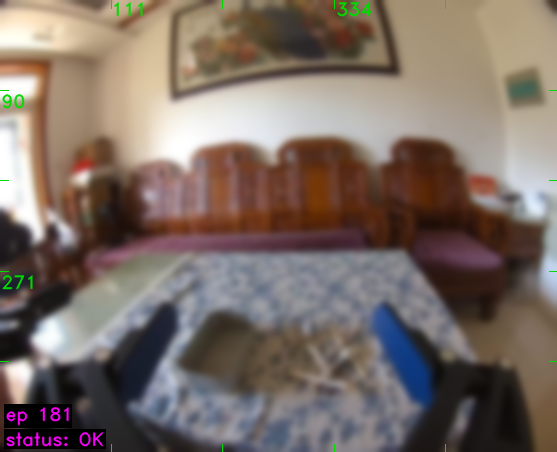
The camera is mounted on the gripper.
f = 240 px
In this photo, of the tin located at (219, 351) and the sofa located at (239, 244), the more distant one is the sofa.
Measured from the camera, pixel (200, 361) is 45.4cm away.
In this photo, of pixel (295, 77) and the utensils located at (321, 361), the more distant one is pixel (295, 77).
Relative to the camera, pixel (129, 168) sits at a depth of 195.9cm.
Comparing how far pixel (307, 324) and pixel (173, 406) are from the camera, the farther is pixel (307, 324).
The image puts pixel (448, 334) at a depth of 43.0cm.
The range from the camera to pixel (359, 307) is 60.7cm.
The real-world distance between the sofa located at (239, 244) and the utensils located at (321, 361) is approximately 114.9cm.
